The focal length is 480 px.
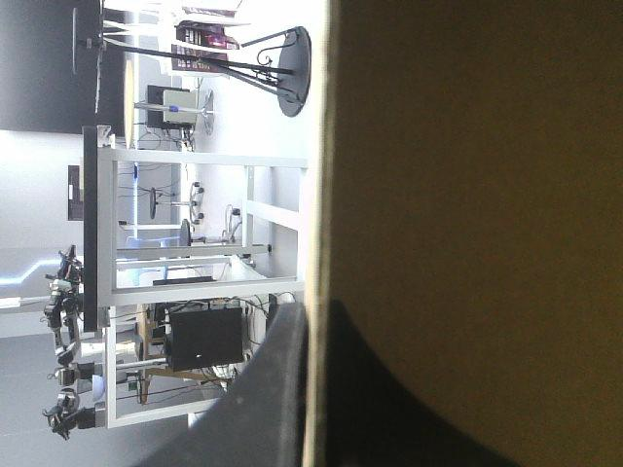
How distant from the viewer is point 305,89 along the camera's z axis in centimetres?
240.3

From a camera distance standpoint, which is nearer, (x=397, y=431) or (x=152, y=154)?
(x=397, y=431)

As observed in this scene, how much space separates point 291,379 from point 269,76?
274.3cm

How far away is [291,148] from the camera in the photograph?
2.65 m

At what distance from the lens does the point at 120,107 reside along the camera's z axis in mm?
4080

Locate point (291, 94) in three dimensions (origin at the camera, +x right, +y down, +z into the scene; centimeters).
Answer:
(-8.5, -60.6, 253.8)

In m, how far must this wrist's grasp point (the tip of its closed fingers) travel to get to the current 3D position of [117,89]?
4.35

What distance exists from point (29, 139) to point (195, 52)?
2.23 metres

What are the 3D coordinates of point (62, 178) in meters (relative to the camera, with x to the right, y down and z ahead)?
(-2.058, -0.262, 4.082)

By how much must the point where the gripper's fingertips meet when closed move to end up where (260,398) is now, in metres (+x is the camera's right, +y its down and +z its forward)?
(-0.009, -0.002, -0.044)

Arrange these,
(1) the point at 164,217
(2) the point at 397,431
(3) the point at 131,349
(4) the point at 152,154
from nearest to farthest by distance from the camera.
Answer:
(2) the point at 397,431 → (4) the point at 152,154 → (3) the point at 131,349 → (1) the point at 164,217

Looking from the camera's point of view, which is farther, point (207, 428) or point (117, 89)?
point (117, 89)

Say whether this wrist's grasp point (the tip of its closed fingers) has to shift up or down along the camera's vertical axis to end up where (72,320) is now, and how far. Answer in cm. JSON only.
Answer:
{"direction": "down", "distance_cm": 50.0}

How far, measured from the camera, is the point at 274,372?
8.5 cm

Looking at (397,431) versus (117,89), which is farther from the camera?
(117,89)

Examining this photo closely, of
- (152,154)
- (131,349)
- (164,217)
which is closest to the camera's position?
(152,154)

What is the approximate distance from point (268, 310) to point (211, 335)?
0.38 m

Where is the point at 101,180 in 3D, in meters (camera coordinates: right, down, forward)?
(-0.717, -0.102, 1.686)

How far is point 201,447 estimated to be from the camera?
63mm

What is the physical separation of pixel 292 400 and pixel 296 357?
0.045 feet

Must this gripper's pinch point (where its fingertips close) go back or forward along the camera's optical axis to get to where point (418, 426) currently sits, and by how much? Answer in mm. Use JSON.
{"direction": "back", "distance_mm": 53}

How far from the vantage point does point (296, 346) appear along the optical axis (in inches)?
3.66

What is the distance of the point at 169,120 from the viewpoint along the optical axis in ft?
15.22

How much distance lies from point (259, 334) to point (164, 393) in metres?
1.02

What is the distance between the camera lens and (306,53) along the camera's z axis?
2395 mm

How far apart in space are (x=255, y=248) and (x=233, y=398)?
9.510ft

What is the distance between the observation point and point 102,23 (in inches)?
87.82
